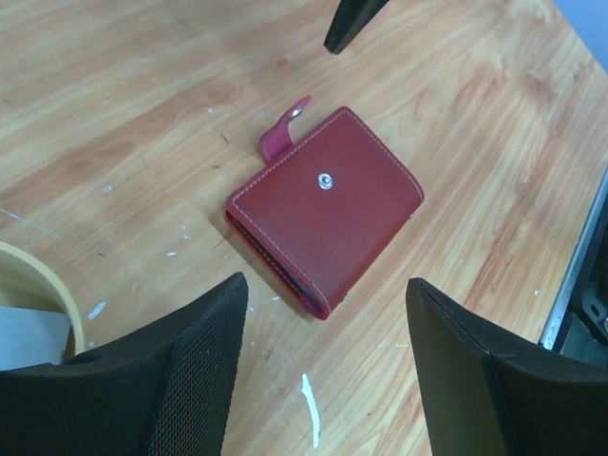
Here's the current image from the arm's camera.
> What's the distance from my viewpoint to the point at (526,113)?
37 centimetres.
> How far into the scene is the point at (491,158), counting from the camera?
32 centimetres.
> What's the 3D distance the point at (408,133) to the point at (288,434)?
21 centimetres.
